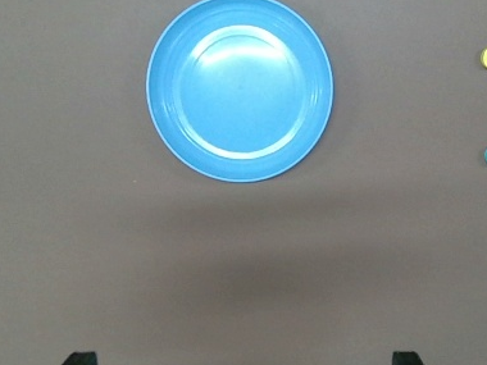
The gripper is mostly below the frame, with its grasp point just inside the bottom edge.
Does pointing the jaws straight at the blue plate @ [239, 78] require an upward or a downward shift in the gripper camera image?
It has to go up to point at the blue plate.

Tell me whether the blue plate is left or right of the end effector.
The blue plate? left.

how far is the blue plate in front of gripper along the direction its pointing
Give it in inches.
The blue plate is 15.3 inches ahead.

